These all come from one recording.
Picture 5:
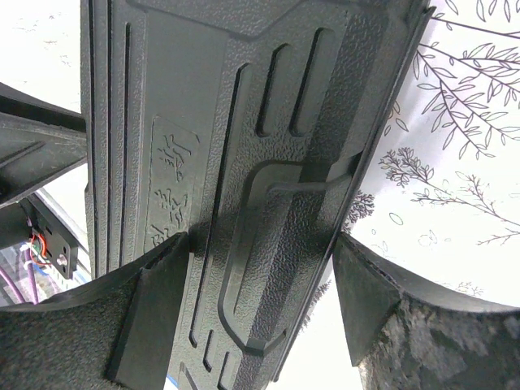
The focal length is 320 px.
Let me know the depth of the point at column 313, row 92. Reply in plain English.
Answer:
92 mm from the camera.
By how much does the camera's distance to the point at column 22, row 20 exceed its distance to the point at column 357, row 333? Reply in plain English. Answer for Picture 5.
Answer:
The point at column 22, row 20 is 197 mm farther back.
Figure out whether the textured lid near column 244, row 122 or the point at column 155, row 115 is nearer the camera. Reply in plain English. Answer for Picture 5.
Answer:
the textured lid near column 244, row 122
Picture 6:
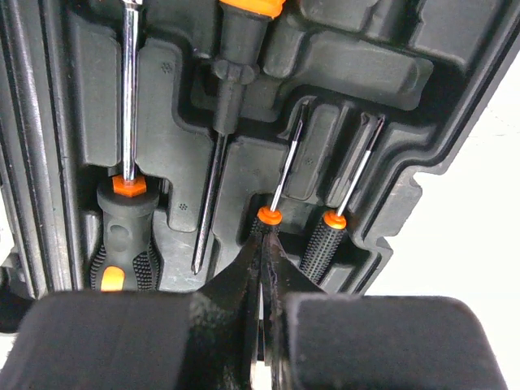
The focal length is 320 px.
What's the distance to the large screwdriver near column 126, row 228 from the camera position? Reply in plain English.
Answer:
120 mm, roughly.
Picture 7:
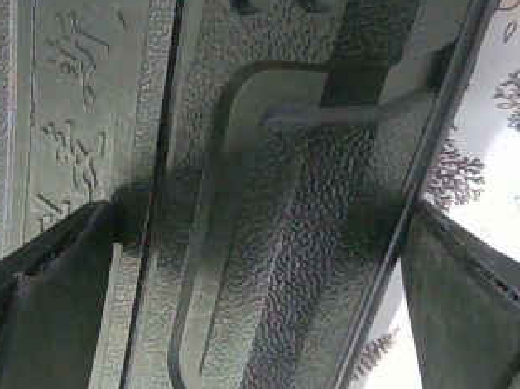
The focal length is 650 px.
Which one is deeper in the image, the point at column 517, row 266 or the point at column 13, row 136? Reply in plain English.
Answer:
The point at column 13, row 136 is more distant.
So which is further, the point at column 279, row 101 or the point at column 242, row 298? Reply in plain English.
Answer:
I think the point at column 242, row 298.
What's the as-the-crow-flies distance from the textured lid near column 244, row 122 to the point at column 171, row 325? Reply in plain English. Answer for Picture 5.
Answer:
Somewhere around 76 mm.
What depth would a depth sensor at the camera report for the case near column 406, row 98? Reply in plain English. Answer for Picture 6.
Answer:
118 mm.
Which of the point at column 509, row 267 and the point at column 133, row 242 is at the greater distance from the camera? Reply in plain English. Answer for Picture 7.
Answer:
That's the point at column 133, row 242.
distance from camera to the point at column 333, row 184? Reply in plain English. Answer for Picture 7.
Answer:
I'd say 110 mm.
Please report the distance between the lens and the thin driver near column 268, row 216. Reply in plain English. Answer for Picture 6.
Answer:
That's 124 mm.
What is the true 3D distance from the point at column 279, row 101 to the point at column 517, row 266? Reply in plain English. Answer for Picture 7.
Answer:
About 46 mm apart.
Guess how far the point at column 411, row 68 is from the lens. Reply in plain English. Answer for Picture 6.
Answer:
I'd estimate 113 mm.
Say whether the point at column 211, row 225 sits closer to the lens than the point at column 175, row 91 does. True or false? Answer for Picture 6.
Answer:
False
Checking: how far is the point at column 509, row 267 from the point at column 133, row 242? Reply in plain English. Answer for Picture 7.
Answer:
Somewhere around 78 mm.
